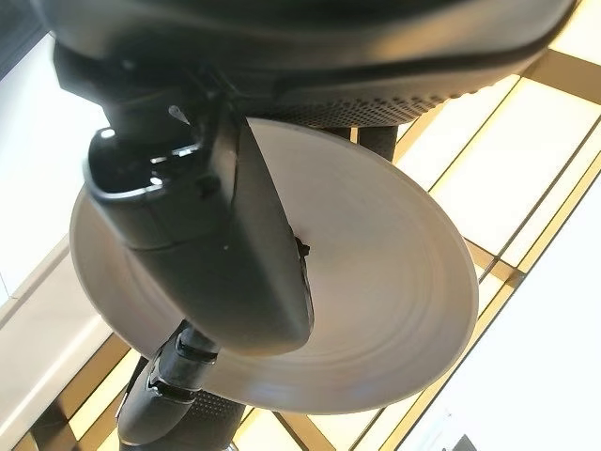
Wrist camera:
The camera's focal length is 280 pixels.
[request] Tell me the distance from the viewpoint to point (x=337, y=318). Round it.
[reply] Around 16 cm.
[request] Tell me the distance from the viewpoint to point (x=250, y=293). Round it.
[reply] Around 7 cm.
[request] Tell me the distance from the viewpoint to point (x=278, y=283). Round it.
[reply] Around 7 cm.
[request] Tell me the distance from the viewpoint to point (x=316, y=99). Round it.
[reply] Around 6 cm.
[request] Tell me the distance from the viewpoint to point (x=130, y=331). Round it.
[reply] Around 16 cm.
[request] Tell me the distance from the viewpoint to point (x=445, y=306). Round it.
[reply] Around 13 cm.
